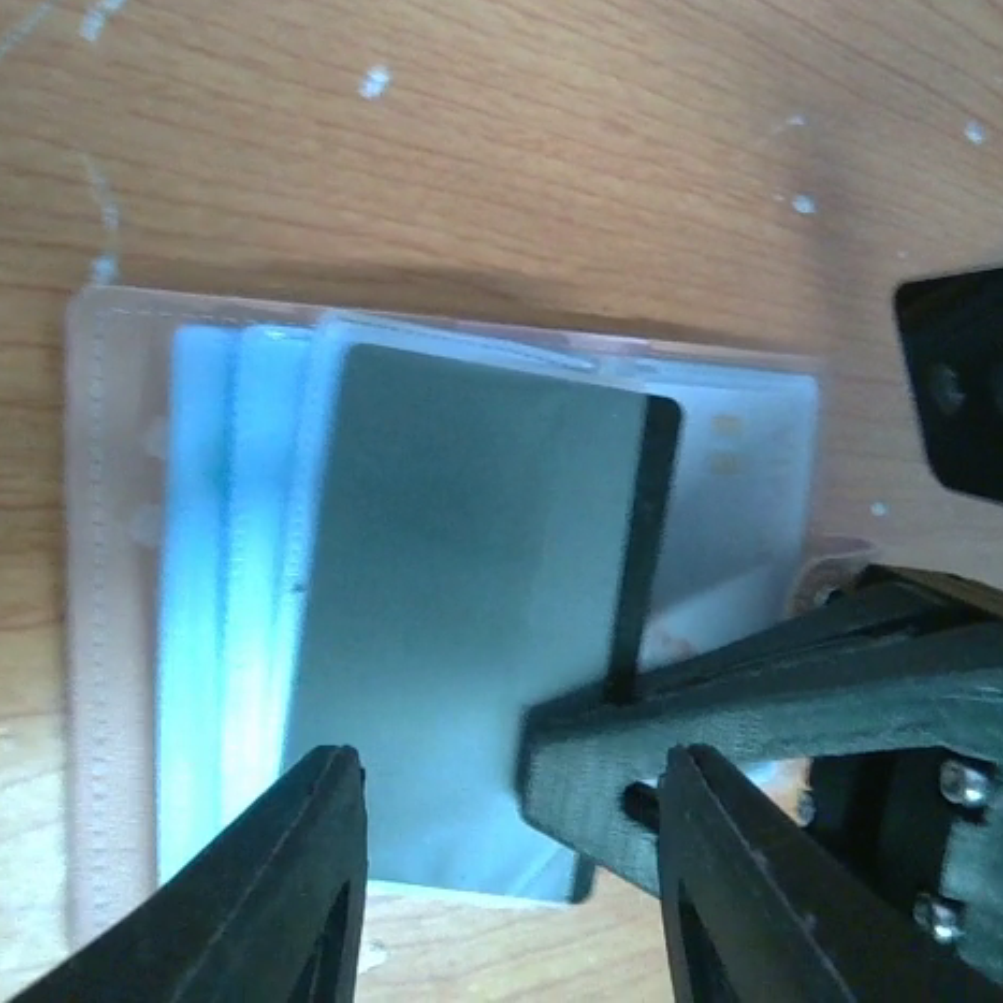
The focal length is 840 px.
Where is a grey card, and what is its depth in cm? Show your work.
Location: (484, 574)
Endpoints: (426, 885), (514, 373)
Size in the image = sqrt((514 - 426)^2 + (885 - 373)^2) = 520 px
Real size: about 8.3 cm
Depth = focal length * real size / size in the image = 840 * 8.3 / 520 = 13.4 cm
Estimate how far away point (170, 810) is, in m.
0.134
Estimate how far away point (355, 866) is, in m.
0.097
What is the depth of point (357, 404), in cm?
12.6
